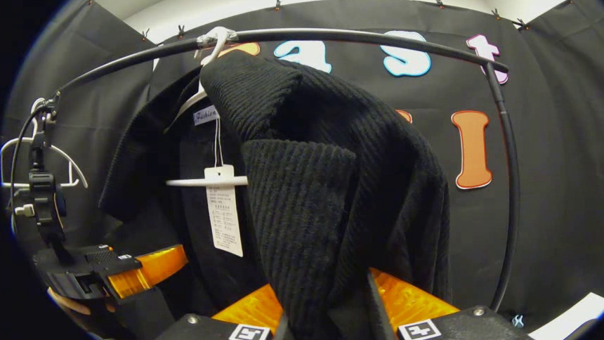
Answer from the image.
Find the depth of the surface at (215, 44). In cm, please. Its depth is about 21.0 centimetres.
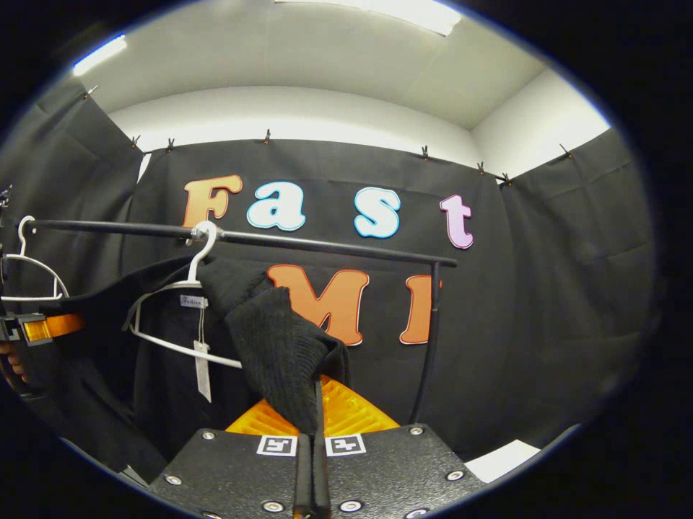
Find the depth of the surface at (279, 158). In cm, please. Its depth is about 104.1 centimetres.
